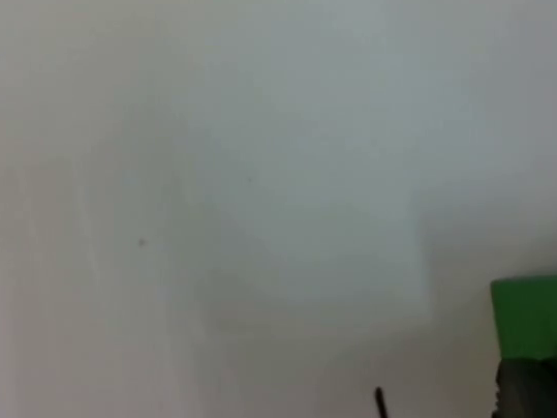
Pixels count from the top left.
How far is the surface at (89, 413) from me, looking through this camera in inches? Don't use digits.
six inches
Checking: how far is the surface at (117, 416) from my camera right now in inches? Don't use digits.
six inches
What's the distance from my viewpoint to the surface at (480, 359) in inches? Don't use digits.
six inches
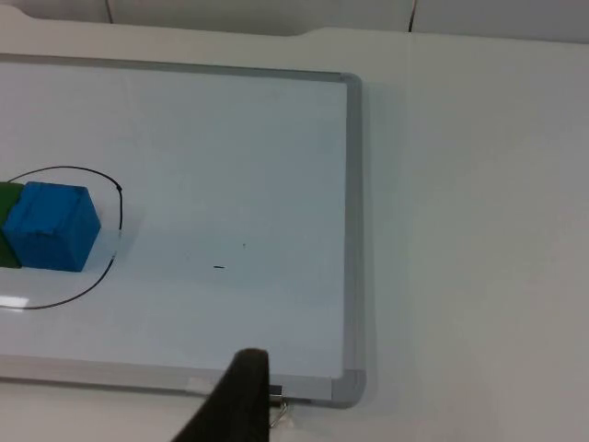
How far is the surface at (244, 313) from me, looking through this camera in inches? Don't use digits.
seventeen inches
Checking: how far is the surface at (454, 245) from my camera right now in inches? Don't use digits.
nineteen inches
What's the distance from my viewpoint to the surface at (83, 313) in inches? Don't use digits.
seventeen inches
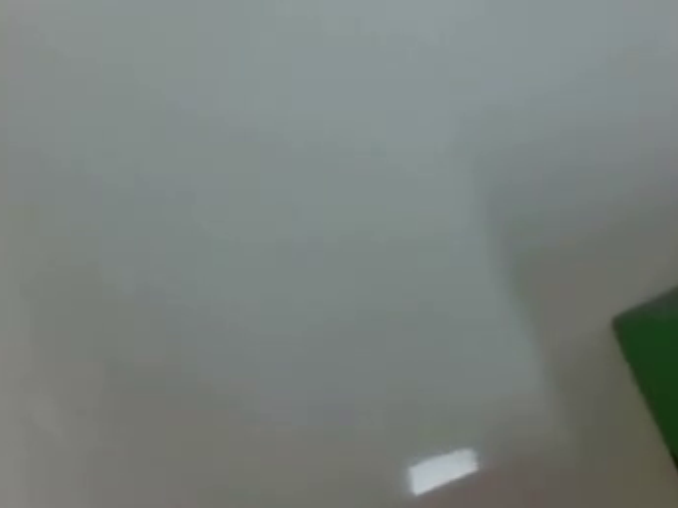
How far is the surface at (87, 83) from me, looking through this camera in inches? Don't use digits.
six inches
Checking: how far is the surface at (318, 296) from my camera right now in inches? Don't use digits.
six inches
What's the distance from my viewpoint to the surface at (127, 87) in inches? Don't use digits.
six inches
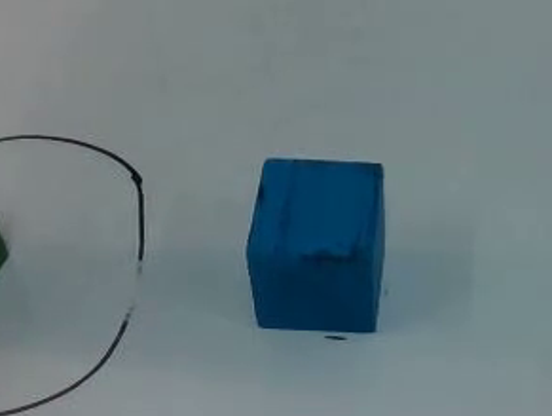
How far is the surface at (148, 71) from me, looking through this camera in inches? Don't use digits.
twenty-four inches
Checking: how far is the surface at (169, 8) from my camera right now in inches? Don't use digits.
twenty-five inches
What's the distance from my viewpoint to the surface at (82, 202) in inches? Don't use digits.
twenty-one inches
